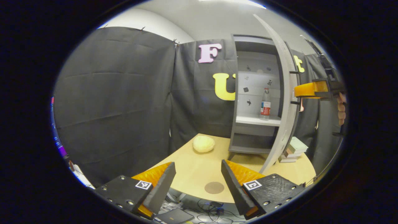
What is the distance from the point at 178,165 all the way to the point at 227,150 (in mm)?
444

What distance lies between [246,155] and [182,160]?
520mm

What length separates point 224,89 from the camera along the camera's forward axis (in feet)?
3.240

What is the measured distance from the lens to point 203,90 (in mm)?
1077

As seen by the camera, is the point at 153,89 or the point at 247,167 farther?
the point at 153,89

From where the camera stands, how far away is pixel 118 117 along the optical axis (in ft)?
2.246

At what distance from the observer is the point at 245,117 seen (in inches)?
24.23

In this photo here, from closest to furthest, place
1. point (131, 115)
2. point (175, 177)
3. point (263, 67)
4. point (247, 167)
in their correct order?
point (175, 177)
point (247, 167)
point (263, 67)
point (131, 115)

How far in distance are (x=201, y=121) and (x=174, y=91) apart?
1.764 ft

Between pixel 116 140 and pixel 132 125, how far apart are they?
9.89 inches

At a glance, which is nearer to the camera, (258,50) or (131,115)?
(258,50)

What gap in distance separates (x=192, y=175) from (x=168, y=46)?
1615 mm

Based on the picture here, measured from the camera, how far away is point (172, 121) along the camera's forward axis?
4.057 ft

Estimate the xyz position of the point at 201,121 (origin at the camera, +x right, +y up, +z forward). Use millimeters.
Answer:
(42, -111, 1133)

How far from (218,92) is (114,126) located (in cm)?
110.8

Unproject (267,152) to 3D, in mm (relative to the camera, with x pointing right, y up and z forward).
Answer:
(460, -291, 490)

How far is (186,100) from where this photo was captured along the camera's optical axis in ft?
3.766

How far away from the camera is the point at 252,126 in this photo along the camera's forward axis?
2.530ft

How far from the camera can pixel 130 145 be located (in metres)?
0.789

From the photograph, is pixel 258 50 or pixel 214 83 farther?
pixel 214 83

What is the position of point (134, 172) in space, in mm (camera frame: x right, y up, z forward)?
(-744, -780, 758)

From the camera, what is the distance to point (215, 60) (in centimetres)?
100.0

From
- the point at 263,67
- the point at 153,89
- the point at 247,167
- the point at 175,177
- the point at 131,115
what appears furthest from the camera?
the point at 153,89
